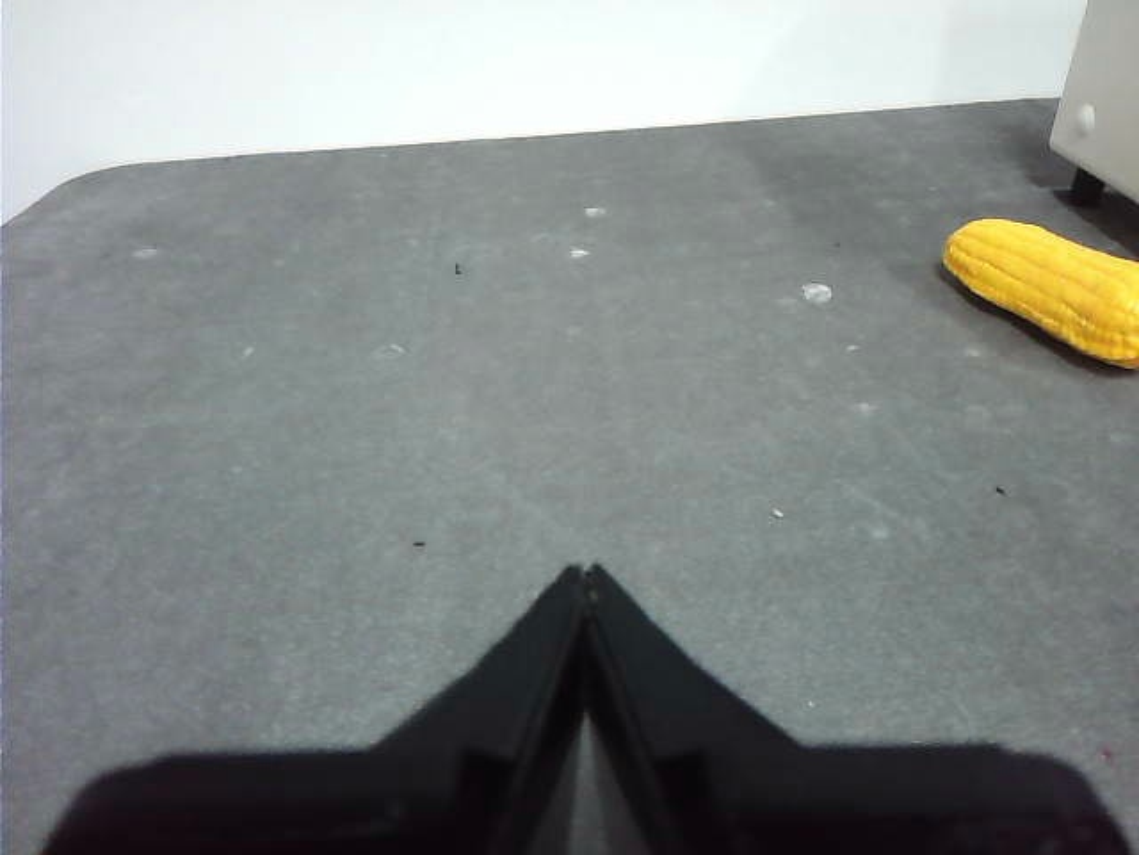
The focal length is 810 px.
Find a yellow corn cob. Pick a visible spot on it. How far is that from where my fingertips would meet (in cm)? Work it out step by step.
Where the fingertips would meet: pixel (589, 622), depth ≈ 12.3 cm
Yellow corn cob: pixel (1077, 293), depth ≈ 36.2 cm
Ahead = object depth − fingertip depth = 36.2 − 12.3 = 23.9 cm
Right of the fingertips ≈ 21.9 cm
Down from the fingertips ≈ -9.0 cm
Straight-line distance = √(ahead² + right² + down²) = √(23.9² + 21.9² + (-9.0)²) = 33.6 cm
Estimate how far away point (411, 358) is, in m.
0.405
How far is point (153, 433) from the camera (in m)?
0.361
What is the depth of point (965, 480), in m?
0.310
